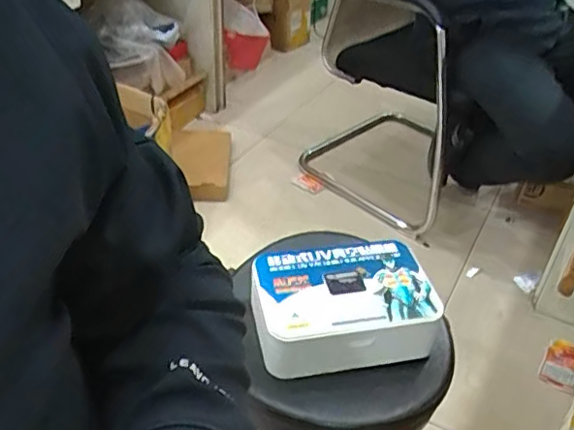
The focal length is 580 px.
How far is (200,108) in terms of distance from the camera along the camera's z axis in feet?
7.410

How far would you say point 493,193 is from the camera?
1.895 m

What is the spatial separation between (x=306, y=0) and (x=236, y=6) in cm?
50.6

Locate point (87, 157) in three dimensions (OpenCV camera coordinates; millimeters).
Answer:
(-80, -23, 233)

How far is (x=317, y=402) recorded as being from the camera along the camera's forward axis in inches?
27.07

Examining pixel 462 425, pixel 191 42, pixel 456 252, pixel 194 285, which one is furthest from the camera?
pixel 191 42

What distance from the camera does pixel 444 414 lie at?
4.156ft

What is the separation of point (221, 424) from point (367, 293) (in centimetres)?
50.1

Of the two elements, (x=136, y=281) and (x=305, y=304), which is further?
(x=305, y=304)

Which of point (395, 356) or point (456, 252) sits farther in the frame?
point (456, 252)

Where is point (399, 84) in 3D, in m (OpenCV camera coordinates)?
(0.309, -0.357, 1.576)

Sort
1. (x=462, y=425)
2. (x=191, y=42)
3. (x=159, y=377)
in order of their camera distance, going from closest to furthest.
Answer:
(x=159, y=377) → (x=462, y=425) → (x=191, y=42)

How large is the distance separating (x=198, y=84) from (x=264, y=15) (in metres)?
0.523

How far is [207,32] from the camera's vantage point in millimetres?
2126

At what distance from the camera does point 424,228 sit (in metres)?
1.725

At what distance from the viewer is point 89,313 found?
0.957 feet

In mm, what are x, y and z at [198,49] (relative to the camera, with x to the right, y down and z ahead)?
(-331, -616, 2147)

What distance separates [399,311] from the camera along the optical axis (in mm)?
713

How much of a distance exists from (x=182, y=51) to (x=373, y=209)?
0.946 meters

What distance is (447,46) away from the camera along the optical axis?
1394mm

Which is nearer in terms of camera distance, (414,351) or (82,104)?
(82,104)

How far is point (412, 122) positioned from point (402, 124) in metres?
0.066

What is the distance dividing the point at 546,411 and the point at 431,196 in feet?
2.227
